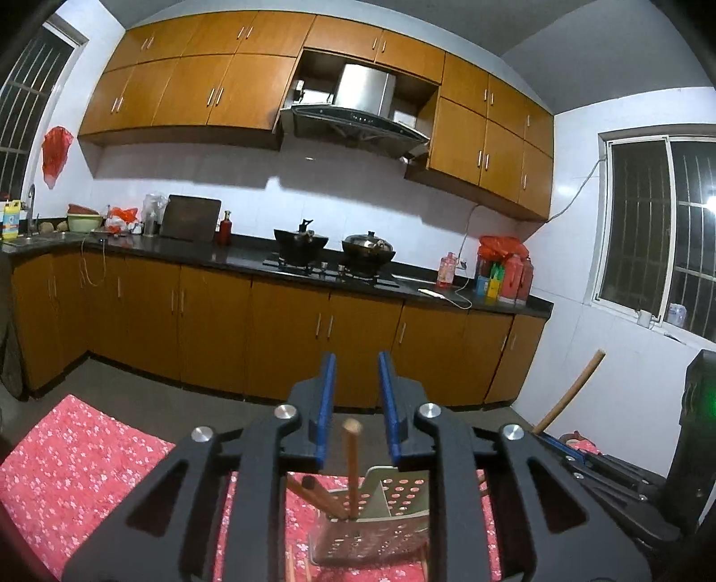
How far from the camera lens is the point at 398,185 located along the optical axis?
1.814 m

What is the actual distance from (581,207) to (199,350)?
2556mm

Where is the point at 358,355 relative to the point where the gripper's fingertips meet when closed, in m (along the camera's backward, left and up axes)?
(-1.268, -0.009, -0.291)

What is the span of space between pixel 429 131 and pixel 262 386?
178.3 cm

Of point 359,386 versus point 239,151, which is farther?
point 239,151

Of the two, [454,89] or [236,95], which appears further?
[454,89]

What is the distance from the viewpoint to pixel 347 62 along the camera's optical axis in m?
1.272

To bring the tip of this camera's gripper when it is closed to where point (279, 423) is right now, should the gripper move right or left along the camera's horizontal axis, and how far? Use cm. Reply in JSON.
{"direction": "left", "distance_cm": 2.2}

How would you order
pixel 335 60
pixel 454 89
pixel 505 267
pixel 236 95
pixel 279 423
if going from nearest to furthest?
pixel 279 423 → pixel 236 95 → pixel 335 60 → pixel 454 89 → pixel 505 267

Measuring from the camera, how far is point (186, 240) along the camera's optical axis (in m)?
1.533

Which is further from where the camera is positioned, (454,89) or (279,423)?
(454,89)

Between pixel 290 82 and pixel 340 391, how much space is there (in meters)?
1.777

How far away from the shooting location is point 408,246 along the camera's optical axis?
191.3cm

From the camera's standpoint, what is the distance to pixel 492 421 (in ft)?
5.172

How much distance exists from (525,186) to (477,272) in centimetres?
77.5

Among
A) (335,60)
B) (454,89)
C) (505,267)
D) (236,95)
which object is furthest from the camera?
(505,267)

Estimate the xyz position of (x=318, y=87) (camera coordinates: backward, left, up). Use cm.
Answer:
(-153.0, 26.8, 144.1)

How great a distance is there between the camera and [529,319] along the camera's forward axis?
62.75 inches

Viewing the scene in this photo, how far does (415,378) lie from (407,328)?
327mm

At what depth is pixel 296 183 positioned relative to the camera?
1684mm

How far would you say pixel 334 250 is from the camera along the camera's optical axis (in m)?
1.817

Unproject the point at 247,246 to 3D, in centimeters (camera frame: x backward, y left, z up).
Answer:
(-168.0, 71.2, 29.5)

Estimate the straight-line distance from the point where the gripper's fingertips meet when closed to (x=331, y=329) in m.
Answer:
1.225

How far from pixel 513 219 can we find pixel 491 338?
117.0 cm

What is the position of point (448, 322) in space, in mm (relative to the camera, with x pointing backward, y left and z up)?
(-1458, -506, -165)

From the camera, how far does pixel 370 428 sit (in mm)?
1388

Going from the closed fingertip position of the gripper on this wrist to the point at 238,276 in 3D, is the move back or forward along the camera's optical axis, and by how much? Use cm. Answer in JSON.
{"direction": "forward", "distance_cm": 106.7}
